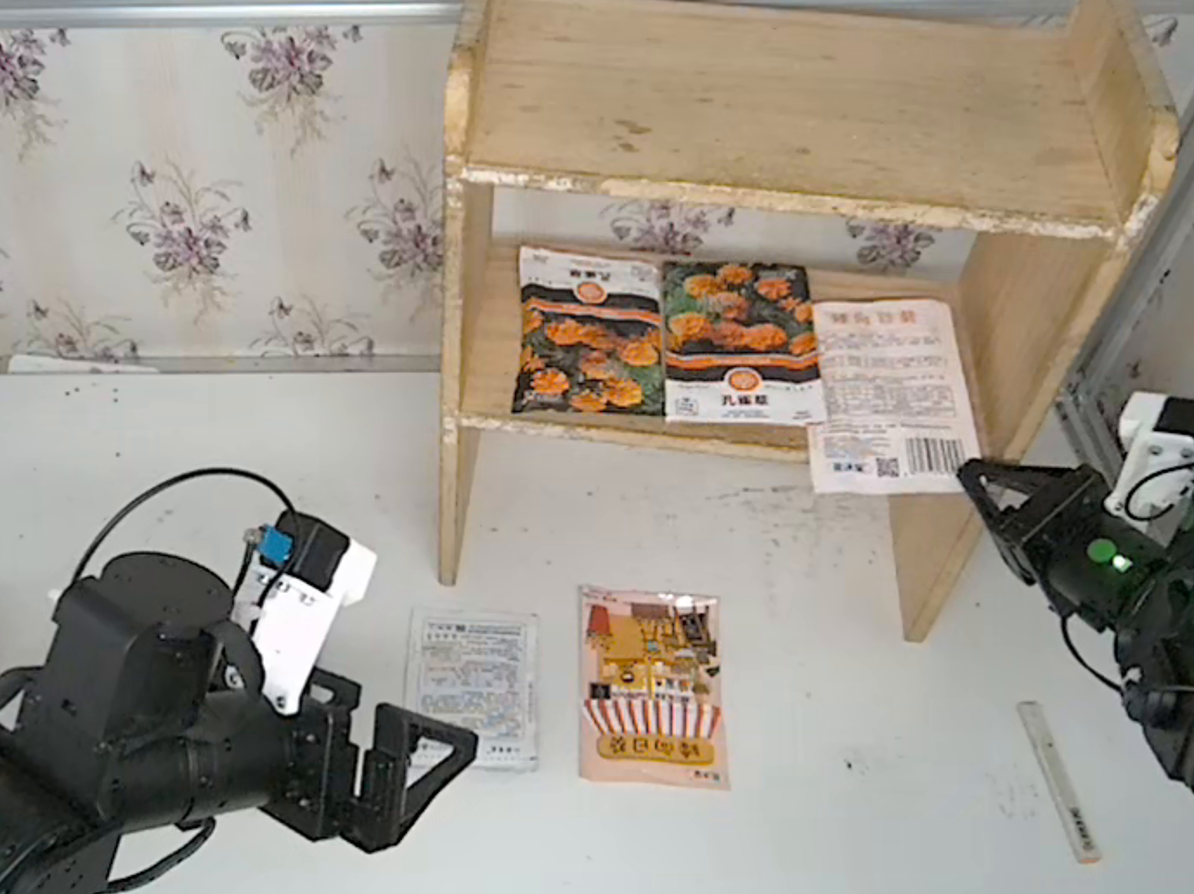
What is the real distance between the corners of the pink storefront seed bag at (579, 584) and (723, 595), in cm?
11.9
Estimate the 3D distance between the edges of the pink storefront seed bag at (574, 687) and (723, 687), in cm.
11.8
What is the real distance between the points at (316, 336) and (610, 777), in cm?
53.4
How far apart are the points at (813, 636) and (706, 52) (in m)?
0.49
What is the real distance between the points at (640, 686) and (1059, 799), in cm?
31.6
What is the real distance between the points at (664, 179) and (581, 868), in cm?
49.2
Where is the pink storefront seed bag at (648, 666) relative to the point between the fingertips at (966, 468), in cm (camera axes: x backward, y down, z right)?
-15.7, 15.6, -18.8
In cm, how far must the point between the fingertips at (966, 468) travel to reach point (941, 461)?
1.7
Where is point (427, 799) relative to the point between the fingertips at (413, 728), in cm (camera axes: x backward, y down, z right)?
7.3, 2.0, 0.8
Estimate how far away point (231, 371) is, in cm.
124.5
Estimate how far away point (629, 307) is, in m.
0.96
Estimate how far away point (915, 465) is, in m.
0.86
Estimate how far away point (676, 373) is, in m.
0.93
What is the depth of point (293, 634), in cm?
60.7
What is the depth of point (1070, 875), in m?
0.92
